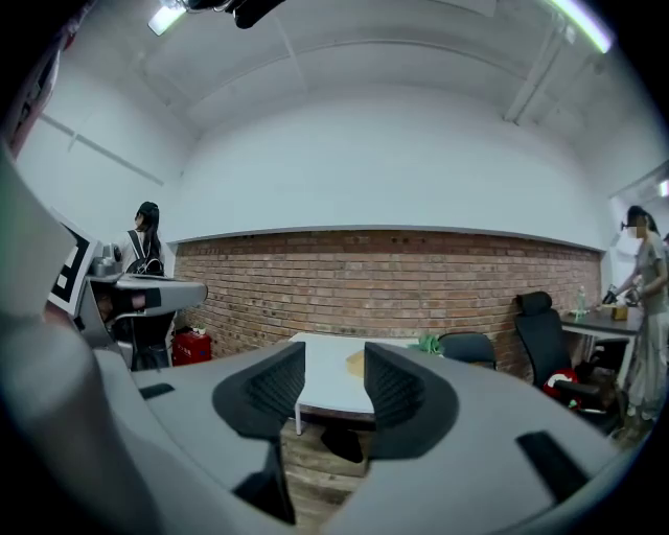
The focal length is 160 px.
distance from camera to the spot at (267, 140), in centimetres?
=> It's roughly 110.1cm from the lens.
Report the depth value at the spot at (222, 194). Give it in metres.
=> I'd say 1.109m.
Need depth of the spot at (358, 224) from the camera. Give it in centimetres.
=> 87.1cm from the camera.
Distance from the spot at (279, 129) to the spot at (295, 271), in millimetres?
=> They're about 1272mm apart.
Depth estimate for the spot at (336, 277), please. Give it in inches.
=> 39.2in, roughly.
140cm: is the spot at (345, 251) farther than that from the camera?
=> no
